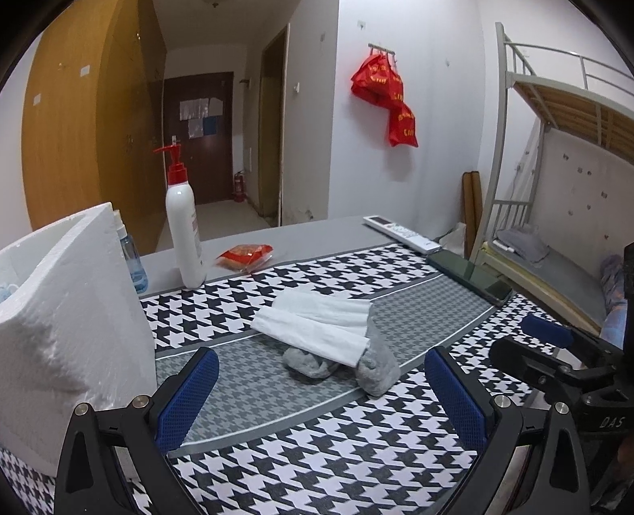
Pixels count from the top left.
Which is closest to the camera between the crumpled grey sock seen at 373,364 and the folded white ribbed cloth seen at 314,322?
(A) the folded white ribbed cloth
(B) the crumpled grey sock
B
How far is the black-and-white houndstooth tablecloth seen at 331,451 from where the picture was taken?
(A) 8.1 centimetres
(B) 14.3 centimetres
B
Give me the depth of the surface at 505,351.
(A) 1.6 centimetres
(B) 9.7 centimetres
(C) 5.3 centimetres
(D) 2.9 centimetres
B
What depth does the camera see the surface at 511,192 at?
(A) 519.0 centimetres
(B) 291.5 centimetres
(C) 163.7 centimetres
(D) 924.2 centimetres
C
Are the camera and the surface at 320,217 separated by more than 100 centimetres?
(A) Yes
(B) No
A
